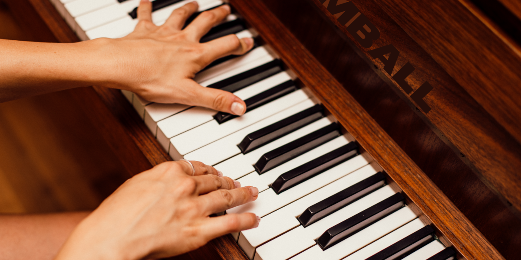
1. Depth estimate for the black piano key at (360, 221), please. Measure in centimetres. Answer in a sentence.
The depth is 50.5 cm.
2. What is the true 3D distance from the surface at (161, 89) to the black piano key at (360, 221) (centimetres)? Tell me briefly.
About 23.5 cm.
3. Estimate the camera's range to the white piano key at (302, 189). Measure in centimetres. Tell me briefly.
Looks like 52.2 cm.
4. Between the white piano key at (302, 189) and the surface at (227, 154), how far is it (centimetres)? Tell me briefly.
Around 8.2 cm, point to point.
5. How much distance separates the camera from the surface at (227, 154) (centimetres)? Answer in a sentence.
The surface at (227, 154) sits about 53.0 cm away.
